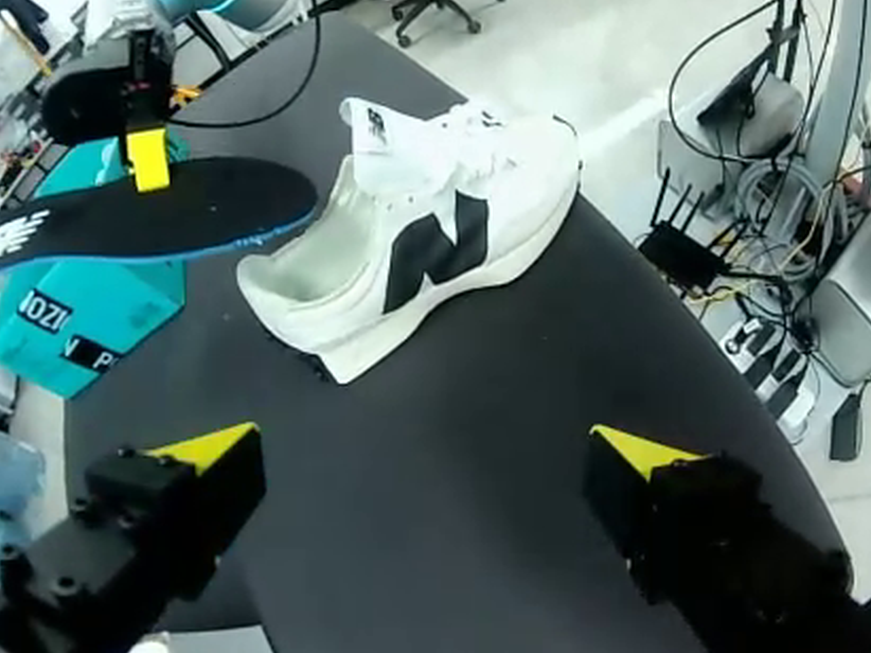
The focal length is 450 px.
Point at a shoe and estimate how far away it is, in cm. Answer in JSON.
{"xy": [446, 208], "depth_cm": 30.5}
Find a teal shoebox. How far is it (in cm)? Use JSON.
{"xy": [70, 314], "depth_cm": 40.4}
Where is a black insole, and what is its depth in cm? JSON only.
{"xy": [221, 204], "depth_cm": 24.7}
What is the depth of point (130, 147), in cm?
23.4
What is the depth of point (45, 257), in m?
0.190
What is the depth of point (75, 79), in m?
0.235
